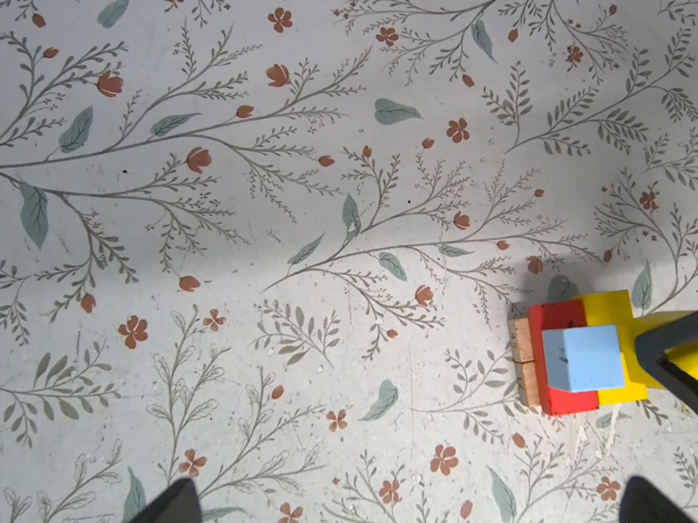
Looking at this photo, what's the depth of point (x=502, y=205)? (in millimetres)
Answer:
279 mm
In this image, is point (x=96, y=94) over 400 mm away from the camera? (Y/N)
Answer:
N
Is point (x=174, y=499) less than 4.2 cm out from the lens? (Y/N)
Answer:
N
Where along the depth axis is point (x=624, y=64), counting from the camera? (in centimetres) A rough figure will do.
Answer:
29 cm
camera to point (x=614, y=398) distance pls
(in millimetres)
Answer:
228 mm
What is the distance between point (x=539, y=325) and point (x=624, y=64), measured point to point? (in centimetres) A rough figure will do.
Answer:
20 cm
